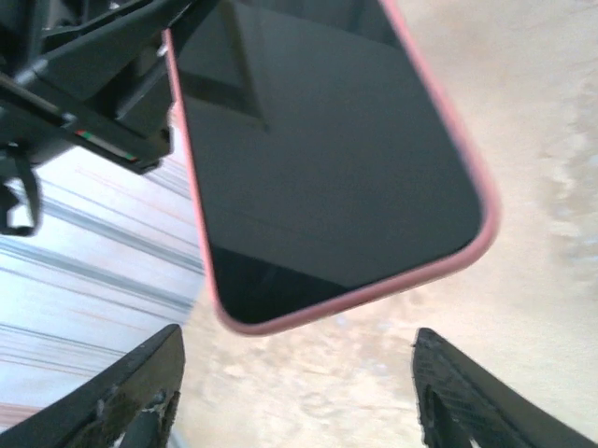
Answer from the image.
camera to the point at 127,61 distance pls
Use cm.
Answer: 14.0 cm
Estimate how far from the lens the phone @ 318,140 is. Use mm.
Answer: 96 mm
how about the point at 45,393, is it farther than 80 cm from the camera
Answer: No
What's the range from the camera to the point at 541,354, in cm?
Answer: 21.5 cm
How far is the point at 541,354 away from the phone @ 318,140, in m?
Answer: 0.208 m
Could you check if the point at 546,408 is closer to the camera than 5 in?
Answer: No
